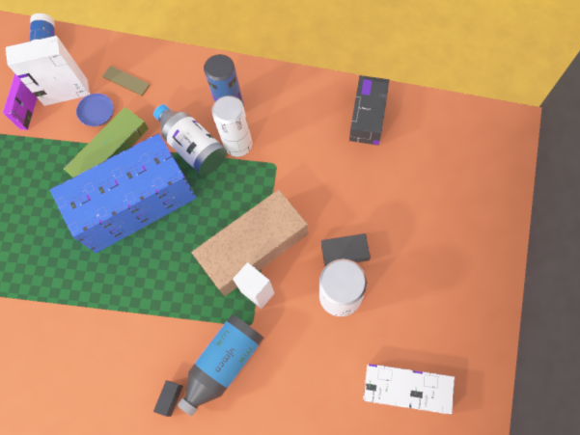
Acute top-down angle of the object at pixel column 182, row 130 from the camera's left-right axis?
~46 deg
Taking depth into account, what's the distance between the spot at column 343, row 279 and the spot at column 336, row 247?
~11.3 centimeters
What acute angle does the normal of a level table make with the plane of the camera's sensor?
~71 deg
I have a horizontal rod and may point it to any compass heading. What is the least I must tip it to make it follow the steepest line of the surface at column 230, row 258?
~0 deg
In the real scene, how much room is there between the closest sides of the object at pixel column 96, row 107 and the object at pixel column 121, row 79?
~3.6 centimeters
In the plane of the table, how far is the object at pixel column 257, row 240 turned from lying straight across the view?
~37 deg
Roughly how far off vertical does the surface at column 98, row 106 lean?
~90 deg
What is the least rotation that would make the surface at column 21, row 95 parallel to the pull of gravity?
~1 deg
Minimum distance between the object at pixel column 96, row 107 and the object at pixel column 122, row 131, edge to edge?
~1.8 centimeters
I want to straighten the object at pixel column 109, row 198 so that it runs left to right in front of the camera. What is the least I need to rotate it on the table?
~30 deg
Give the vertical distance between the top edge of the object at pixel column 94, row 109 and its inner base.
~1.0 centimeters
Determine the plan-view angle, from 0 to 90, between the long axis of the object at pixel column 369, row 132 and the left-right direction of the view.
~80 deg
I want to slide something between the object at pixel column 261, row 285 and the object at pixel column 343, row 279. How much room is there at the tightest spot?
~7.7 centimeters
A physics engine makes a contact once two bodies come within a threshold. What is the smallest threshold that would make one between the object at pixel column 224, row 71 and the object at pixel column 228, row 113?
~3.1 centimeters
